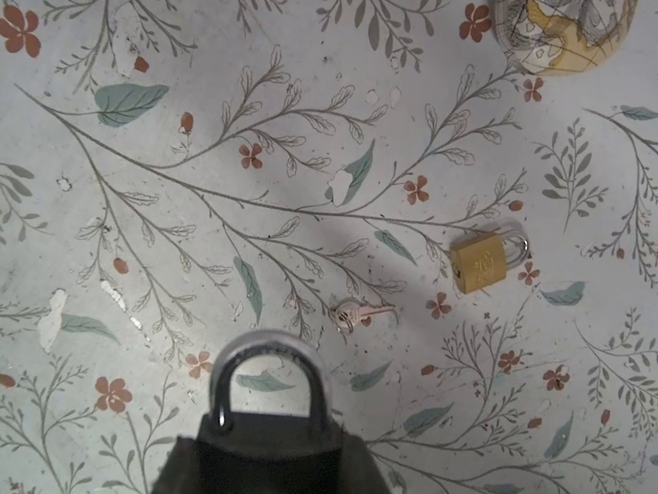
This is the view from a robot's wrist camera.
The surface at (628, 1): less than 400 millimetres from camera?
Yes
How far away does the surface at (602, 74) sit from the point where this was shot?
232 millimetres, roughly.
Estimate how far from the lens the surface at (522, 328) is.
Estimated at 258 millimetres.
Estimate the camera's range to the surface at (587, 241).
I'd say 255 millimetres.
depth of the surface at (303, 228)
Maybe 207 millimetres.
More than 100 millimetres between the camera and the surface at (544, 217)?
Yes
Is the surface at (361, 376) in excess of 500 millimetres from the lens?
No
The surface at (522, 328) and the surface at (587, 241): distance?
Roughly 58 millimetres.
